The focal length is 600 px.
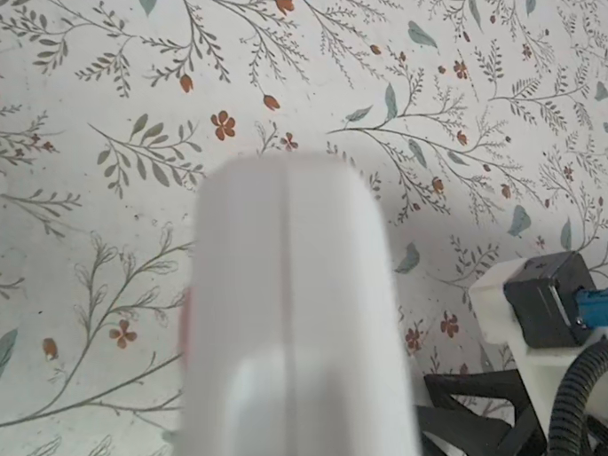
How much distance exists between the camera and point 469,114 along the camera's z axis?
48.0 cm

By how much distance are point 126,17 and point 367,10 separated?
0.632ft

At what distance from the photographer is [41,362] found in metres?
0.272

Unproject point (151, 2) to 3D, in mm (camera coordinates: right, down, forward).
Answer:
(-90, -125, 340)

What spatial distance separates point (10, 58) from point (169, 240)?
4.56 inches

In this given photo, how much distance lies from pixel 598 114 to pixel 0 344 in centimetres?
56.3

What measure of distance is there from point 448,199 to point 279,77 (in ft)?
0.510

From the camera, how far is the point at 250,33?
375 millimetres

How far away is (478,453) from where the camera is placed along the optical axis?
0.309m

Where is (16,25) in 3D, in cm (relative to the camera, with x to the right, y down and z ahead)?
(-14.6, -9.7, 29.5)

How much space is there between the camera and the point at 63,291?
0.283 metres

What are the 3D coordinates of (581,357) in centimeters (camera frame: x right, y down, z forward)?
(11.1, 4.8, 24.6)

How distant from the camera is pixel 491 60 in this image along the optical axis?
0.516 metres

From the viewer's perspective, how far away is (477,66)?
0.501m

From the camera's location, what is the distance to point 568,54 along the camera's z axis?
591 mm

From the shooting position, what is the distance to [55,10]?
0.308 metres

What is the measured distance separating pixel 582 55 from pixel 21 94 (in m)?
0.547
